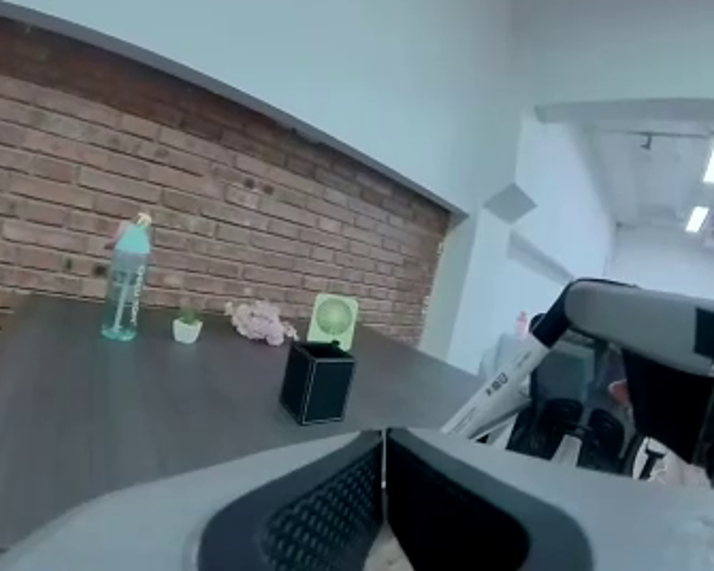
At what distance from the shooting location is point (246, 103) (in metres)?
0.894

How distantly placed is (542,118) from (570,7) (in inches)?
31.84

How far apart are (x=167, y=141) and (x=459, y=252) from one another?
1423 millimetres

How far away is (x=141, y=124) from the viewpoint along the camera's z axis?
0.782 metres

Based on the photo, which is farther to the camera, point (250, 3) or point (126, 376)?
point (250, 3)

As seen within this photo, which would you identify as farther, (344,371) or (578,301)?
(344,371)

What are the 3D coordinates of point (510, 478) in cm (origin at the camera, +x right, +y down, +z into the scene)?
(3.9, 5.2, 7.2)

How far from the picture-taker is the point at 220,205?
3.240 feet

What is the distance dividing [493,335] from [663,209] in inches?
179.92

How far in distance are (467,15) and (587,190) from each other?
2.876m

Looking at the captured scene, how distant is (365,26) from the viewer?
100.3 centimetres

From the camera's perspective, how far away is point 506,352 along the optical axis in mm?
2174

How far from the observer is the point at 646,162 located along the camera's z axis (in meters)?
2.931

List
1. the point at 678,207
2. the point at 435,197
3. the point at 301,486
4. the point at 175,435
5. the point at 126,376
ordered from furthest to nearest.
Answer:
the point at 678,207
the point at 435,197
the point at 126,376
the point at 175,435
the point at 301,486

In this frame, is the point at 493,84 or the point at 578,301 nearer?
the point at 578,301

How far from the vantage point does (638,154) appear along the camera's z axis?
9.353ft

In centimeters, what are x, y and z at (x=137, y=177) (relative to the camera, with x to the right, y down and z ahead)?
(-63.2, -30.0, 81.4)

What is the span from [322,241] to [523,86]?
1.519m

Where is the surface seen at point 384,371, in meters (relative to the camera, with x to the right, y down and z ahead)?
(0.075, 0.244, 0.888)

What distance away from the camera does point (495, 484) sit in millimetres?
70

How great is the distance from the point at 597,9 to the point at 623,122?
1.771 m

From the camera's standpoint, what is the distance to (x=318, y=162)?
1175 mm

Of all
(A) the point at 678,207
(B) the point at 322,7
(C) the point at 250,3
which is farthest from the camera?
(A) the point at 678,207
